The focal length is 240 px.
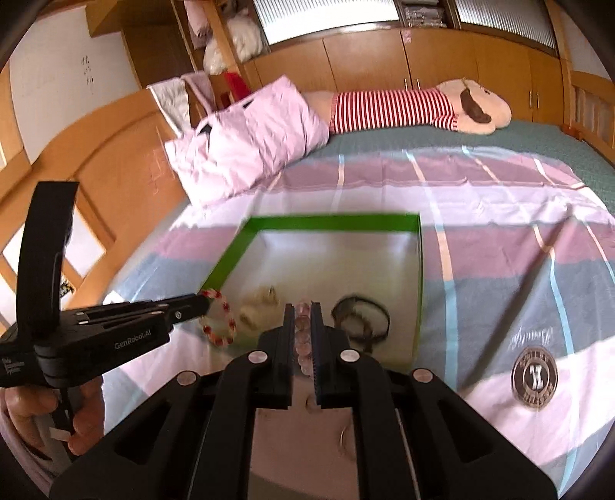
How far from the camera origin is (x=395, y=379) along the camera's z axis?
0.07 m

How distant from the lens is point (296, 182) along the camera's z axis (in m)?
0.63

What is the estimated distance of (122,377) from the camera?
286 millimetres

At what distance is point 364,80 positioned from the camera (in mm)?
916

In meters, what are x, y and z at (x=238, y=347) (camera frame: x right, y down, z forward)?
(-0.087, 0.131, 0.290)

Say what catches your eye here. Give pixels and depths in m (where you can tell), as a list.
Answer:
- box (334, 222): 0.350 m
- metal ring (346, 439)
- pale pink bead bracelet (303, 339)

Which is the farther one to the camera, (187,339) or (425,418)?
(187,339)

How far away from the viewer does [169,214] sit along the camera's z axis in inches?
27.34

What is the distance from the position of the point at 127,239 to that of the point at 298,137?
623 mm

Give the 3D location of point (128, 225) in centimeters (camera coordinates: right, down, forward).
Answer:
(-51.0, -7.1, 54.9)

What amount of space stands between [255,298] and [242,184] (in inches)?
17.59

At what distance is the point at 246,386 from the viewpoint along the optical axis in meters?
0.06

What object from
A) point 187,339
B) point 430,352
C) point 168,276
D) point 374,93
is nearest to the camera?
point 430,352

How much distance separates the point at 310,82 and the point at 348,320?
118.1 centimetres

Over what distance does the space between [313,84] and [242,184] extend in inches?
29.90

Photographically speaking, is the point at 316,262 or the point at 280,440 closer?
the point at 280,440

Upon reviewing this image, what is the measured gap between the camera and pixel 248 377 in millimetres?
66

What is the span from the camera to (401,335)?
0.814 feet
